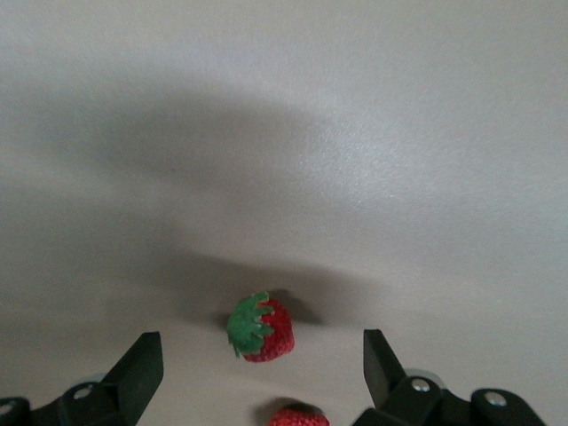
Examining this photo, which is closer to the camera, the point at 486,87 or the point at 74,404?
the point at 74,404

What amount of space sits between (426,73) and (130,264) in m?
0.169

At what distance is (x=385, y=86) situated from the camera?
159mm

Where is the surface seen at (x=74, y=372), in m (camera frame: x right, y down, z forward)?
(-0.112, 0.083, 0.179)

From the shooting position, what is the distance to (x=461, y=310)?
186 mm

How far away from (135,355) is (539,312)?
0.206 meters

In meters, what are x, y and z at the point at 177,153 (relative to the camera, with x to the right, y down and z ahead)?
(-0.050, -0.028, 0.160)

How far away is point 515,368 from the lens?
0.644ft

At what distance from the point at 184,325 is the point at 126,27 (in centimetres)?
14.3

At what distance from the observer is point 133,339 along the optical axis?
7.01 inches

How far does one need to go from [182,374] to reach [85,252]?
0.267ft

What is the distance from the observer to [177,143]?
15.9cm

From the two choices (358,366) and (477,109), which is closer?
(477,109)

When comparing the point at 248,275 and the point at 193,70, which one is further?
the point at 248,275

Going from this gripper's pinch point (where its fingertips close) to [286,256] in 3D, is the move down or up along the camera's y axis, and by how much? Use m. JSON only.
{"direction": "up", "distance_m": 0.039}

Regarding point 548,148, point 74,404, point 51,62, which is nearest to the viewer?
point 74,404

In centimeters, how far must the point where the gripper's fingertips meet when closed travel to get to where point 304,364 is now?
3.9

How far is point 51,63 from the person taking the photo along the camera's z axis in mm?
148

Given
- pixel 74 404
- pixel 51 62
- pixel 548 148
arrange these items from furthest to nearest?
pixel 548 148, pixel 51 62, pixel 74 404

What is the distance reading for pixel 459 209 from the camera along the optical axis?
0.174m

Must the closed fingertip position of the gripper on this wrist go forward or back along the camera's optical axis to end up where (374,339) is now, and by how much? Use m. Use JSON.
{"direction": "back", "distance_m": 0.025}

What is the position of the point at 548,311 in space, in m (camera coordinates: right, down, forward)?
(0.145, 0.054, 0.188)

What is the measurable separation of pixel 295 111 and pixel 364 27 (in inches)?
1.87

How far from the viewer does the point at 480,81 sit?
16.1 cm

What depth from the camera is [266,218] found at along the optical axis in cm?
16.9

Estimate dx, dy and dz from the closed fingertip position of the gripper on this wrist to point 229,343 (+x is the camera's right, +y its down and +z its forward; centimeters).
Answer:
(-1.9, 0.9, 1.9)

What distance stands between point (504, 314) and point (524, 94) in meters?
0.116
